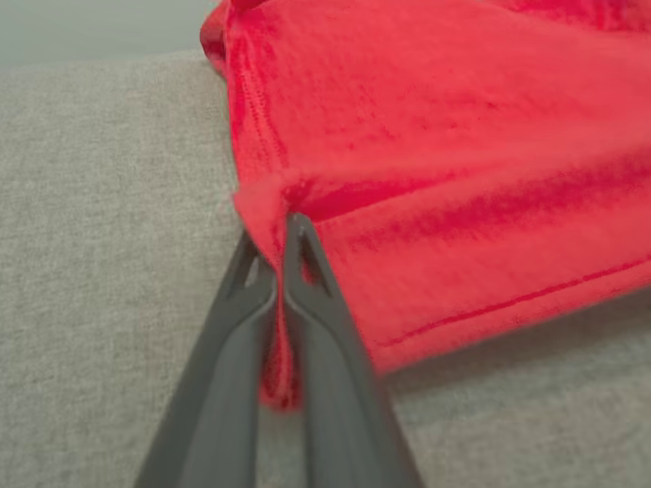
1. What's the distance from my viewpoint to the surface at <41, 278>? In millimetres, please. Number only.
131
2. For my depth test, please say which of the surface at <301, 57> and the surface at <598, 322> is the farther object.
surface at <301, 57>
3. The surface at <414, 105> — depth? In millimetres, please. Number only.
183
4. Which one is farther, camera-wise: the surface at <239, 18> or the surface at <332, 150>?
surface at <239, 18>
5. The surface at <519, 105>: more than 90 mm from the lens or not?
yes
